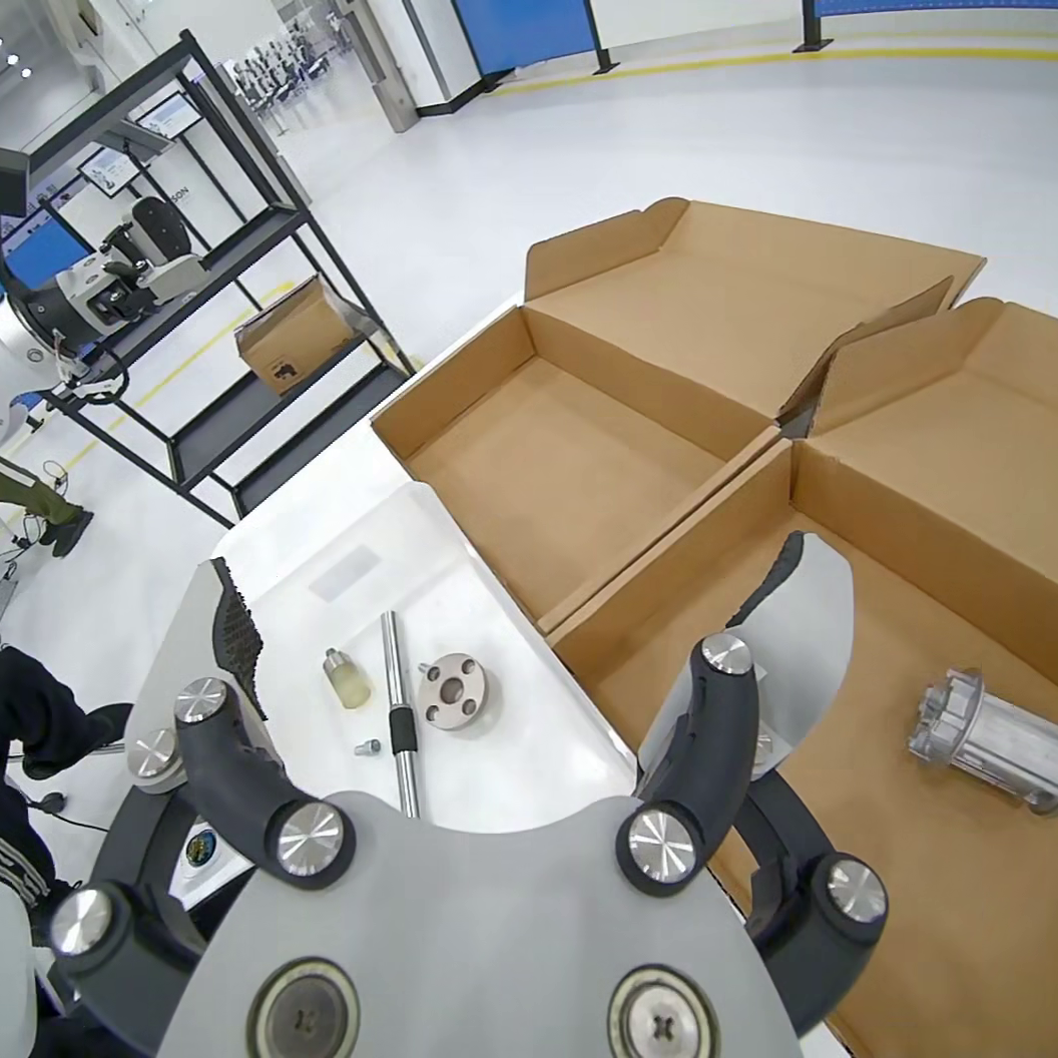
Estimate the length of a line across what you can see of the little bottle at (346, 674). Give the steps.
True size ≈ 5.7 cm
Edge pixels: (333, 648), (362, 706)
Size in pixels = √((362 − 333)² + (706 − 648)²) = 65 px
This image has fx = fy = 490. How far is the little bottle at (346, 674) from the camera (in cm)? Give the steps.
Distance = focal length × true size / size in pixels = 490 × 5.7 / 65 = 43.0 cm
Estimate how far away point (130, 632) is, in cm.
175.6
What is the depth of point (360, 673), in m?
0.431
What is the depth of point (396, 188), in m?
3.149
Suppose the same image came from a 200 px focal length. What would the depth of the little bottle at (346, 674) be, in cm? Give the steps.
Distance = focal length × true size / size in pixels = 200 × 5.7 / 65 = 17.5 cm
